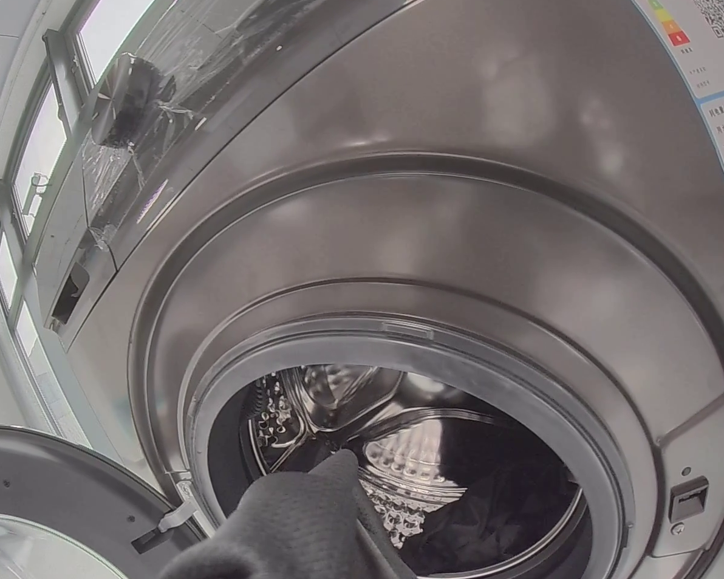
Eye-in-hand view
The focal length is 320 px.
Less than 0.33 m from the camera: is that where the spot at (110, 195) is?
yes
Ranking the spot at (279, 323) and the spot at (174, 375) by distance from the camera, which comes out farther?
the spot at (174, 375)
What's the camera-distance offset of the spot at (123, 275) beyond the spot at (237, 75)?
~0.058 m
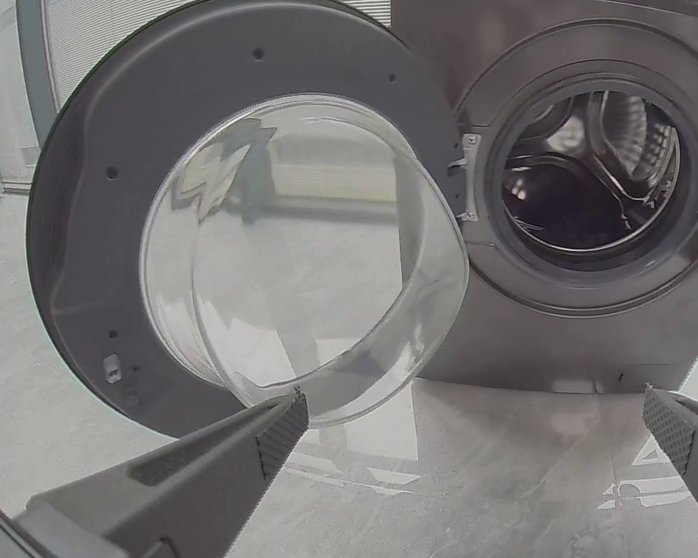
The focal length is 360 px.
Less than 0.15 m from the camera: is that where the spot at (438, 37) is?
no
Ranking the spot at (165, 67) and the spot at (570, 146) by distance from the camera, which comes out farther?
the spot at (570, 146)
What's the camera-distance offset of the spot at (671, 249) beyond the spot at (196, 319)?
~0.099 m
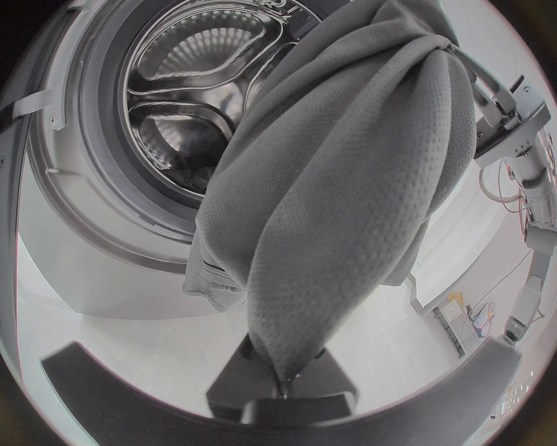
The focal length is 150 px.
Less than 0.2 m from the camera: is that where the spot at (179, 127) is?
no
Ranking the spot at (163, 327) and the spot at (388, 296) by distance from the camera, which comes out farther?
the spot at (388, 296)
